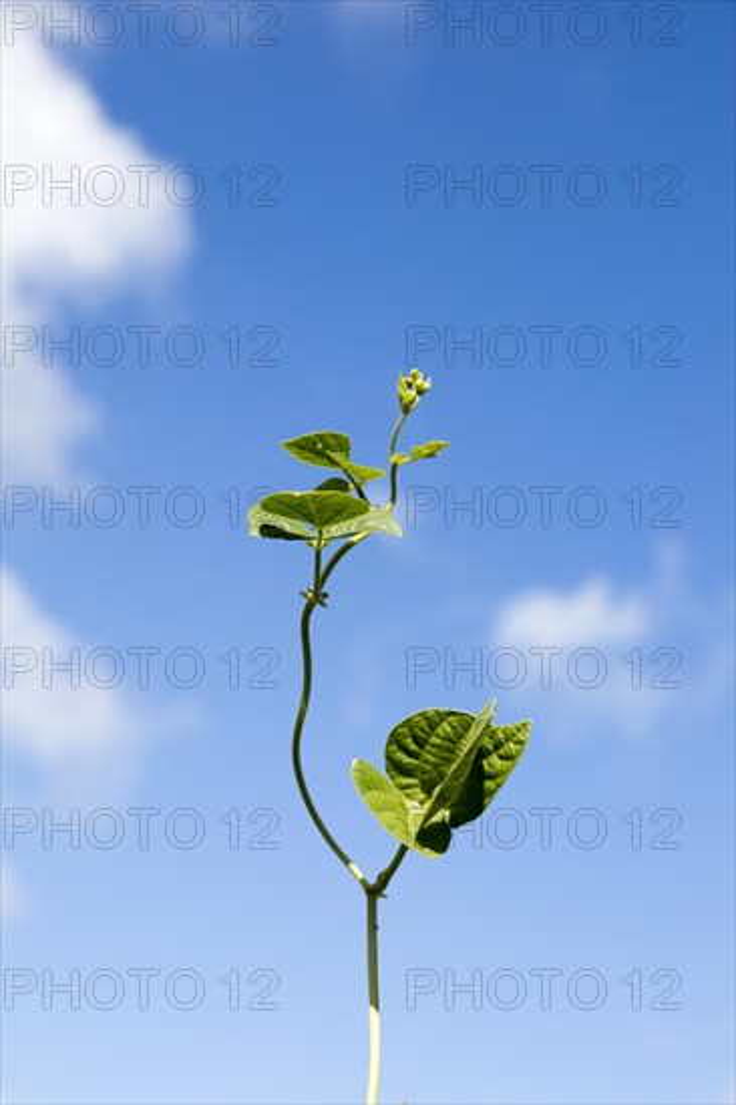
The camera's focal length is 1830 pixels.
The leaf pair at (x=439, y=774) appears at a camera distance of 89 centimetres.
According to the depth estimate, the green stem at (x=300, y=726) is 86 centimetres from the camera.
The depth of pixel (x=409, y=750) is 89 centimetres.
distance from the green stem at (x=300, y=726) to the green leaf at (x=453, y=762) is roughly 8 centimetres
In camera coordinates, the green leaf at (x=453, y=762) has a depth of 88 centimetres.
